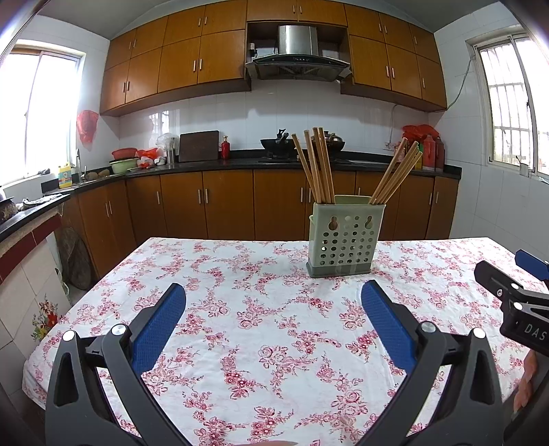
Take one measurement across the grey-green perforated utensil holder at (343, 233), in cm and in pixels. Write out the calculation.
Actual span ≈ 15.5 cm
Edges: (343, 275), (348, 195)
Span in the image = √((348 - 343)² + (275 - 195)²) = 80 px
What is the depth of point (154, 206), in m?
1.548
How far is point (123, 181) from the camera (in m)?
1.457
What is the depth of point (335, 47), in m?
1.565
